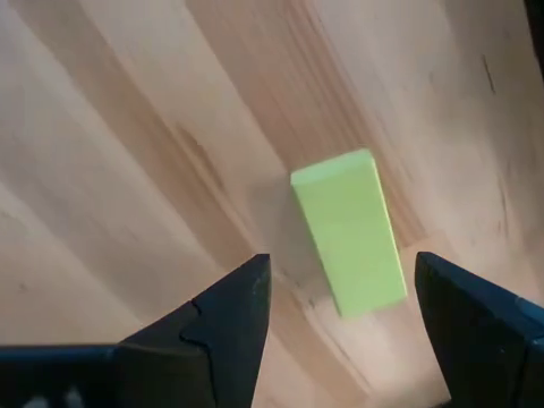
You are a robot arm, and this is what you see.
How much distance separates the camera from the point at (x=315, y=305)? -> 165 millimeters or so.
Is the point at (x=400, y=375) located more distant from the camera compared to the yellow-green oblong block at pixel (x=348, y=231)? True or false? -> true
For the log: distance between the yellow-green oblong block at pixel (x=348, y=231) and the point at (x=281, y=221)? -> I'd say 28 millimeters.
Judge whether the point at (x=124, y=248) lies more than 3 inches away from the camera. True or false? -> true
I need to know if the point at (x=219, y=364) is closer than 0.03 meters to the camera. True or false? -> false
